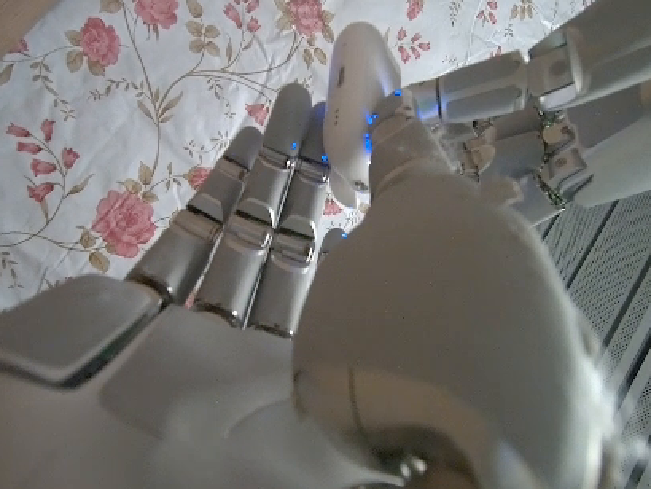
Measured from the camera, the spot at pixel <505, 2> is 699 millimeters away.
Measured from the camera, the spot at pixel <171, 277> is 98 millimeters away.
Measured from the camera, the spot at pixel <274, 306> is 112 millimeters away.
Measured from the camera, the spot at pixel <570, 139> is 176 millimeters away.
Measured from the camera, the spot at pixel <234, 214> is 119 millimeters away.
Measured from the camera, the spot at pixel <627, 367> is 1165 millimeters away.
